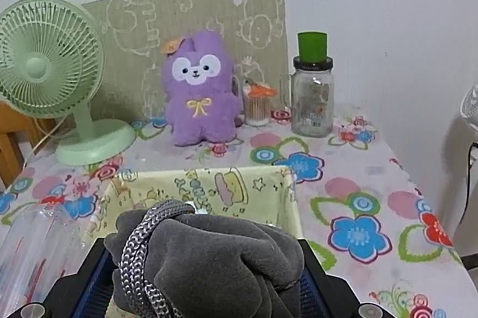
(1) Thinking about the grey velvet drawstring pouch @ (219, 267), would the yellow fabric basket @ (203, 187) need to go farther away from the camera or closer to the camera to end up in the same spot?
a. closer
b. farther
Solution: a.
(2) Which side is the green lid @ (313, 47) on compared to the yellow fabric basket @ (203, 187) in the image, right or left?
a. right
b. left
Solution: a.
(3) Compared with 100 mm, is the purple plush toy @ (200, 89) narrower?
a. Yes
b. No
Solution: b.
(4) To bring the green desk fan @ (51, 81) to the green lid @ (313, 47), should the robot move it toward the left or the right side of the image?
a. right
b. left
Solution: a.
(5) in the photo, does the yellow fabric basket @ (203, 187) have to go down or up to get to the small container @ (257, 102)?
a. up
b. down
Solution: a.
(6) The green desk fan @ (51, 81) stays where it is. Does the grey velvet drawstring pouch @ (219, 267) need to be moved left or right to reach it?
a. right
b. left
Solution: b.
(7) In this photo, would you say the yellow fabric basket @ (203, 187) is down or up from the green lid @ (313, 47)?
a. down
b. up
Solution: a.
(8) Compared to the grey velvet drawstring pouch @ (219, 267), which way vertically is the green lid @ (313, 47) in the image, down or up?
a. down
b. up
Solution: b.
